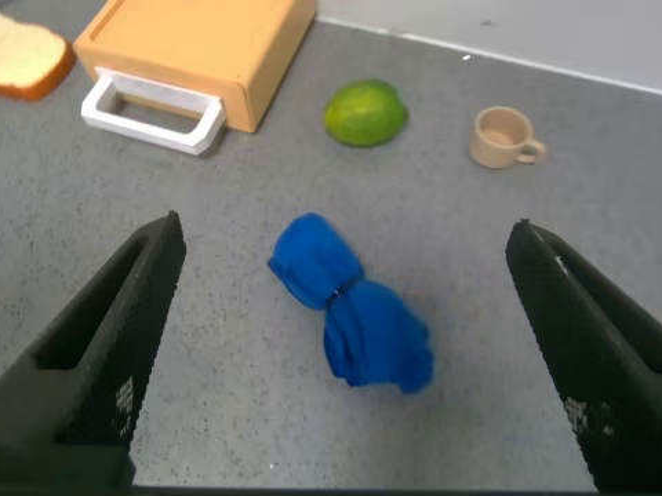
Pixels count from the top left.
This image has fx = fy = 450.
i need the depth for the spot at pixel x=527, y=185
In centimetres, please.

About 47 centimetres

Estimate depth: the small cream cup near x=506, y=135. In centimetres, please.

About 47 centimetres

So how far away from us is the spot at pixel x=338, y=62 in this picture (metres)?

About 0.55 metres

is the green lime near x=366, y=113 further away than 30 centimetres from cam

Yes

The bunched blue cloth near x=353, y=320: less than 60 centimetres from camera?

Yes

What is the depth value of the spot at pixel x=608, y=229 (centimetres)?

About 45 centimetres

